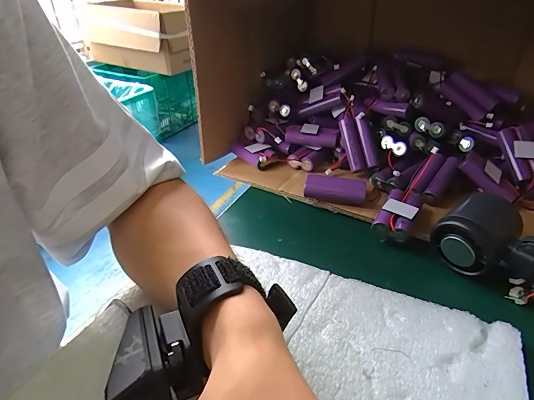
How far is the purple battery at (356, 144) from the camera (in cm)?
43.1
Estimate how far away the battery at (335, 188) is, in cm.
39.4
